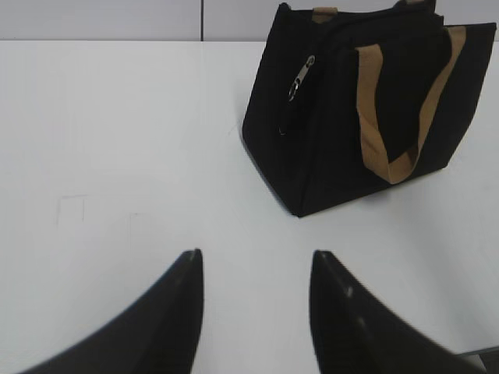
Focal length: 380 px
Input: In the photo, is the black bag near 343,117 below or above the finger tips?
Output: In the photo, the black bag near 343,117 is above the finger tips.
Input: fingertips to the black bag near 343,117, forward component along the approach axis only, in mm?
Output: Still 235 mm.
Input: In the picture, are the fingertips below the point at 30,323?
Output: No.
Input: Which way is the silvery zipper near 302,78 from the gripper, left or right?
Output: Easy: right.
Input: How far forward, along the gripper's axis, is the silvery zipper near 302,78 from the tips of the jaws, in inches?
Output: About 10.0 in.
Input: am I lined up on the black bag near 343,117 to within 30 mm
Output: No
